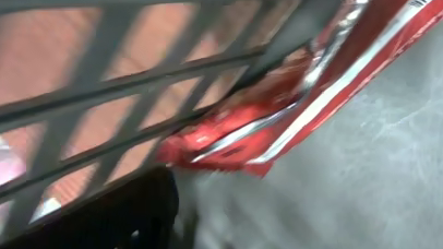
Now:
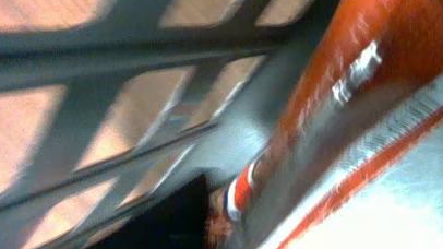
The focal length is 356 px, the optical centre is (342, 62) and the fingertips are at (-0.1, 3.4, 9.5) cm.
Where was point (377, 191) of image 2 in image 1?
out of view
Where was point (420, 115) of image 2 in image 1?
out of view
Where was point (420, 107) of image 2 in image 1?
out of view
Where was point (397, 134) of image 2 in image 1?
out of view
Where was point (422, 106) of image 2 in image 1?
out of view
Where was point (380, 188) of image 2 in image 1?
[442, 31]
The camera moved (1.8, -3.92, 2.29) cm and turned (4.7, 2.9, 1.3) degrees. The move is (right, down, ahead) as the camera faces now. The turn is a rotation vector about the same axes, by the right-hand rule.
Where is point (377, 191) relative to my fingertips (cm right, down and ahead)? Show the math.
In image 1: out of view, so can't triangulate
Depth by eye ~ 10.8 cm
Right of the camera = (x - centre x) * depth / focal length = (377 - 342) * 10.8 / 356 = 1.1 cm
Down from the camera = (y - centre y) * depth / focal length = (191 - 62) * 10.8 / 356 = 3.9 cm
From the fingertips = (right, down, depth) - fingertips = (1.1, 3.9, 10.8) - (-0.1, 3.4, 9.5) = (1.2, 0.5, 1.3) cm
Between the fingers? maybe
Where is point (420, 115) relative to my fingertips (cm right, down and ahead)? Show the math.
In image 1: out of view, so can't triangulate
Depth by eye ~ 8.4 cm
Right of the camera = (x - centre x) * depth / focal length = (420 - 342) * 8.4 / 356 = 1.8 cm
Down from the camera = (y - centre y) * depth / focal length = (115 - 62) * 8.4 / 356 = 1.3 cm
From the fingertips = (right, down, depth) - fingertips = (1.8, 1.3, 8.4) - (-0.1, 3.4, 9.5) = (1.9, -2.1, -1.1) cm
Between the fingers? no
